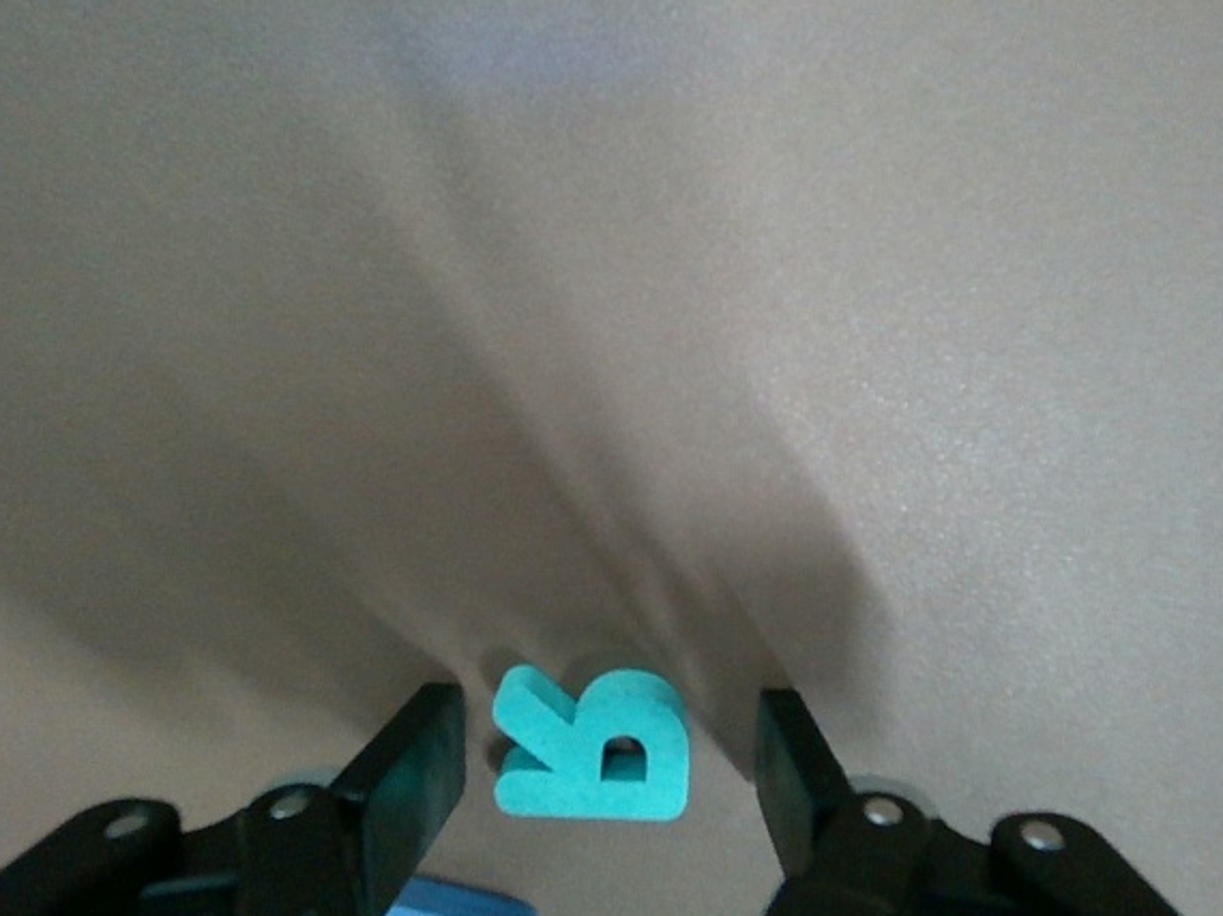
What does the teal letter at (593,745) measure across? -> about 30 millimeters
